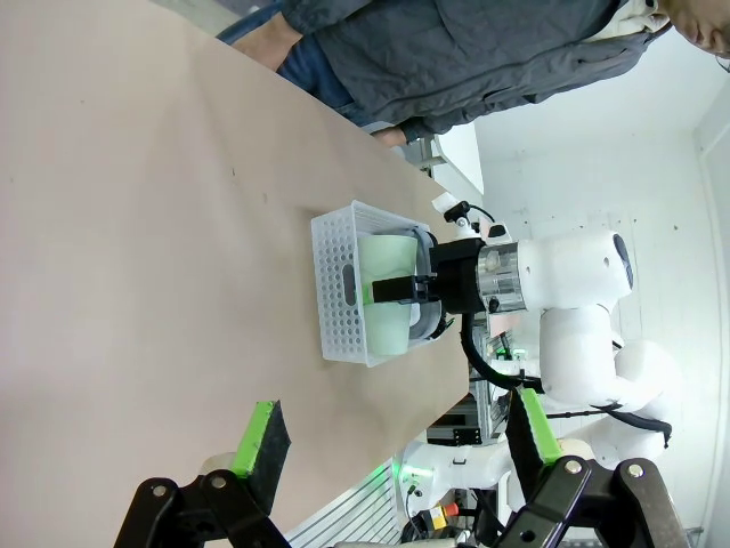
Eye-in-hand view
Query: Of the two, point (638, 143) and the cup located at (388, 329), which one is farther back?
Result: point (638, 143)
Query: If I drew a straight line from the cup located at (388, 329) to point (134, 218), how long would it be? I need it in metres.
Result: 0.347 metres
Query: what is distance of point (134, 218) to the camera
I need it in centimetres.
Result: 32.3 centimetres
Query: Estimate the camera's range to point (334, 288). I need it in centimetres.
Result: 53.7 centimetres
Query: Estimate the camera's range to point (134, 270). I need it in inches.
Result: 12.6 inches
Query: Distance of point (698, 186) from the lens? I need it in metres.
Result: 2.472 metres
